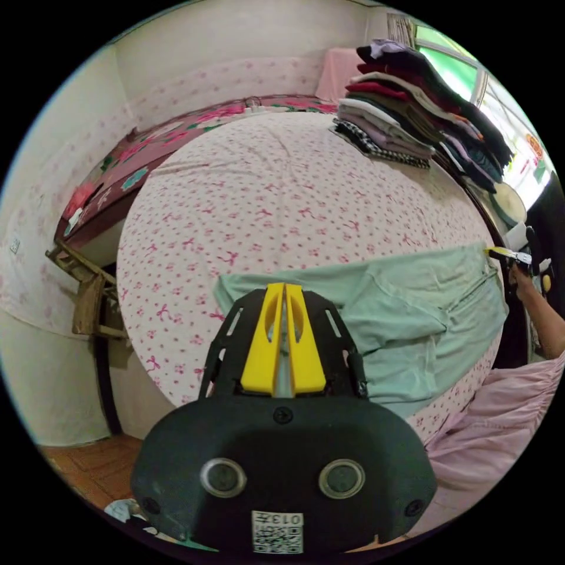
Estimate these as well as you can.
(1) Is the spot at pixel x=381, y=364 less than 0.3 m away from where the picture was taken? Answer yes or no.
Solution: Yes
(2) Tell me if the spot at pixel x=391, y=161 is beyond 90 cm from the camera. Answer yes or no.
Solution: No
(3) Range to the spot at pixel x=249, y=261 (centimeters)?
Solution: 22.5 cm
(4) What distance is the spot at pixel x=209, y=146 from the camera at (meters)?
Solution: 0.371 m
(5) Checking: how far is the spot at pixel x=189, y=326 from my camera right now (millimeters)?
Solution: 192 mm
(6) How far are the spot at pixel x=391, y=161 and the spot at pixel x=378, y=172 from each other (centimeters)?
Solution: 13.3 cm
